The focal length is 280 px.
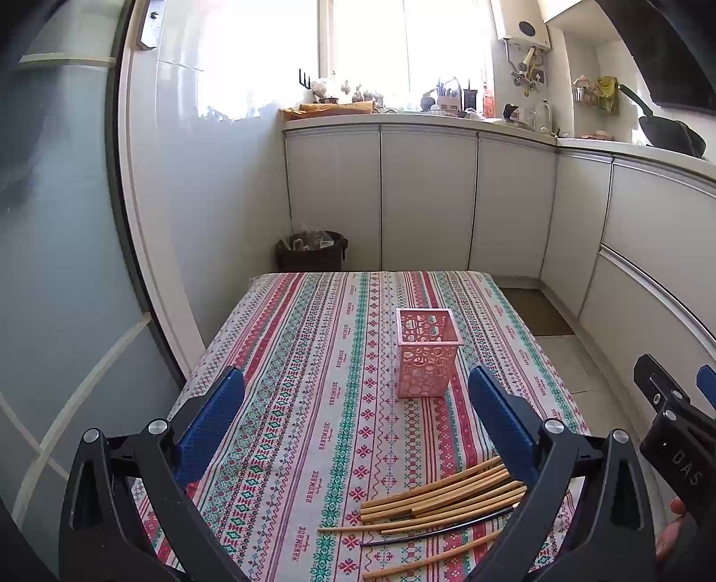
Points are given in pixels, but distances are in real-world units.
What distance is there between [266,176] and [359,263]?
0.566 m

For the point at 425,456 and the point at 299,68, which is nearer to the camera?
the point at 425,456

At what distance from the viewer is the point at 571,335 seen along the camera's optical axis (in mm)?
893

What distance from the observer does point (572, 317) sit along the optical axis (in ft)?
2.938

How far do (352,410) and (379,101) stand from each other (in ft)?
5.462

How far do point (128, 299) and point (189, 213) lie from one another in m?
0.312

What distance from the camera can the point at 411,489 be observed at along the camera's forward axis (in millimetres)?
230

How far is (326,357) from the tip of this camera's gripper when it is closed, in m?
0.312

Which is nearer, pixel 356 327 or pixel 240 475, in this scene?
pixel 240 475

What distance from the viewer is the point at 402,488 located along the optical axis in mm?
238

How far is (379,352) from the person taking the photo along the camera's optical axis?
44.0 centimetres

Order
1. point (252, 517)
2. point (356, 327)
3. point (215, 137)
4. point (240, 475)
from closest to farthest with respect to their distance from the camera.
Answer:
1. point (252, 517)
2. point (240, 475)
3. point (356, 327)
4. point (215, 137)

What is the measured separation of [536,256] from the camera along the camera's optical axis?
1117mm

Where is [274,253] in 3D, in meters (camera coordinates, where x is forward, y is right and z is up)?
(1.029, -0.321, 0.156)

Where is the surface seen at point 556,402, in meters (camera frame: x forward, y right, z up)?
(0.303, 0.291, -0.159)

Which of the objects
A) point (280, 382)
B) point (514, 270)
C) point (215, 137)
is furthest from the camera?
point (514, 270)

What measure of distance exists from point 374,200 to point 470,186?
40.7 cm

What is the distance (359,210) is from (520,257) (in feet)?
2.566

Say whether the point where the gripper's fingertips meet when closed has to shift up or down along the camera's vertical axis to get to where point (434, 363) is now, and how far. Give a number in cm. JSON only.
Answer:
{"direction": "down", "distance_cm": 5.1}

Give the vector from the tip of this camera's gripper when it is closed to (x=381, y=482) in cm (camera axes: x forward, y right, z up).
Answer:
(11.5, 2.5, -16.8)

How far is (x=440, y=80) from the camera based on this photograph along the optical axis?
4.051 ft

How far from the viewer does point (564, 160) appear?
2.721 ft

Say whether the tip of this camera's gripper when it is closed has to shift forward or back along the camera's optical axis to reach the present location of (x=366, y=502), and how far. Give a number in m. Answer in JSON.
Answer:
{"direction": "forward", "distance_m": 0.091}

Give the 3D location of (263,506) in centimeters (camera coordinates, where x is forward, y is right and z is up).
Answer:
(21.3, -9.9, -22.2)

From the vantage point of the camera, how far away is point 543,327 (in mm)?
957

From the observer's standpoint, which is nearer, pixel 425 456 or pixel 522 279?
pixel 425 456

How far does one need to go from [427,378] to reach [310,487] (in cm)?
19.6
